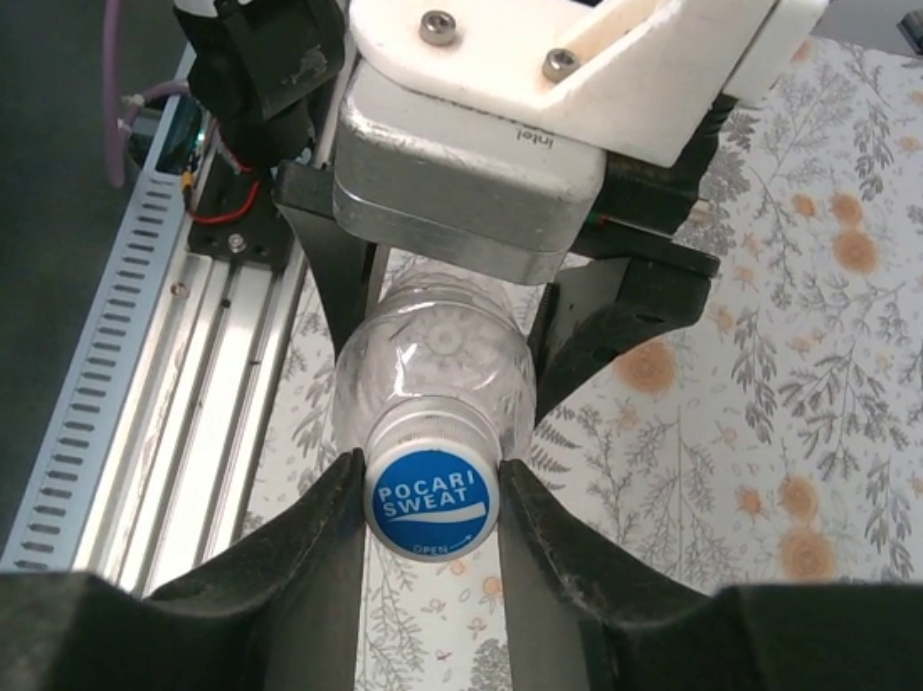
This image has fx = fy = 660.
The gap between the jaw tips and the white cap at pixel 432,453 is about 1.9 centimetres.
Projected onto the approach axis, the distance from the fingertips to the bottle at pixel 432,374 comes to 2.7 centimetres.
